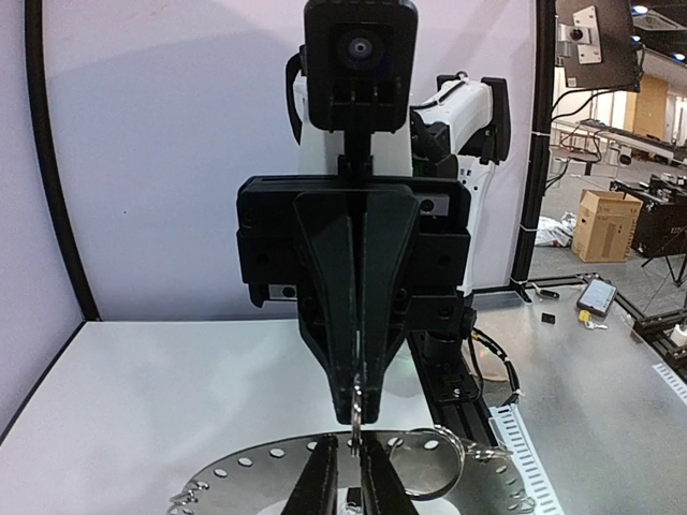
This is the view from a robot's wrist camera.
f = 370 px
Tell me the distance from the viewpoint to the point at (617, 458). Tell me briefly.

Maybe 35.3 centimeters.

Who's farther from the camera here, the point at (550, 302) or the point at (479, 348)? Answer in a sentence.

The point at (550, 302) sits farther back.

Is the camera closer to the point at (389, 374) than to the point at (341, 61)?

no

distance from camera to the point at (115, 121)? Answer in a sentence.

It's 58.8 centimeters away.

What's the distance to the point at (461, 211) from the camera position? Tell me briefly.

Close to 15.7 centimeters.

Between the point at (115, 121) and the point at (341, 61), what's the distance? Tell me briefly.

Straight line: 66.9 centimeters.

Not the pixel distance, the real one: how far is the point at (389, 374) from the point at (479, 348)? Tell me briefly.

approx 17.4 centimeters

